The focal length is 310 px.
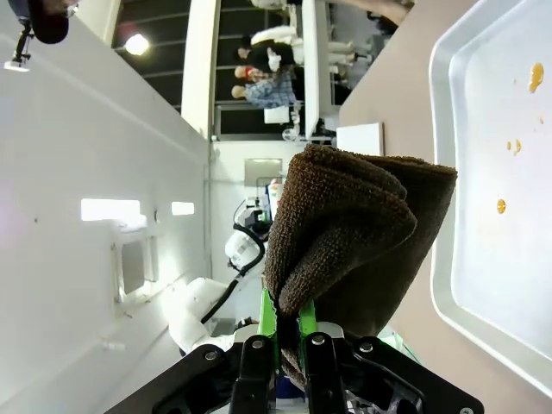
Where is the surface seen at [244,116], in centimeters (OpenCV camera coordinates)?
(-61.7, -188.6, 595.3)

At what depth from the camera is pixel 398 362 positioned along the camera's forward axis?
0.085 metres

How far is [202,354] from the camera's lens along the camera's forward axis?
9.4 cm

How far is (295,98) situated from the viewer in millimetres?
4171

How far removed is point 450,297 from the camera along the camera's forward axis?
35.6cm

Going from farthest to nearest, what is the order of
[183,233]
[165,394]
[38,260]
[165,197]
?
1. [183,233]
2. [165,197]
3. [38,260]
4. [165,394]

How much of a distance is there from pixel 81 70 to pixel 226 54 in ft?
12.441

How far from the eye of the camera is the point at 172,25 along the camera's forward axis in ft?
16.345

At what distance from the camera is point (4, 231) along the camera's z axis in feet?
4.472

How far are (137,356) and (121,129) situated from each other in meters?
2.329

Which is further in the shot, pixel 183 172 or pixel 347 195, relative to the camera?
pixel 183 172

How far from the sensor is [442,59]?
342 millimetres

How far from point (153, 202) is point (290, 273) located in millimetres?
3717

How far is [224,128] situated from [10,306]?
5.160m

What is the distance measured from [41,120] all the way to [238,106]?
175.26 inches

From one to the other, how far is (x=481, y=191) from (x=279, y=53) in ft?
13.493

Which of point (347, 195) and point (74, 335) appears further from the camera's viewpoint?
point (74, 335)

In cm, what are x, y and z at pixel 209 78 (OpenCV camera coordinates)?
(-117.1, -236.5, 508.6)

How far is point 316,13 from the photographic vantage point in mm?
1774

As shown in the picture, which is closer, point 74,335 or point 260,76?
point 74,335

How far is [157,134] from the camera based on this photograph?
3.640 meters

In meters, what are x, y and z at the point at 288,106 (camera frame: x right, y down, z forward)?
(0.190, -1.628, 4.620)

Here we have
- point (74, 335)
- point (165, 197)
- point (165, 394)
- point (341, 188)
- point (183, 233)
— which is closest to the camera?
point (165, 394)
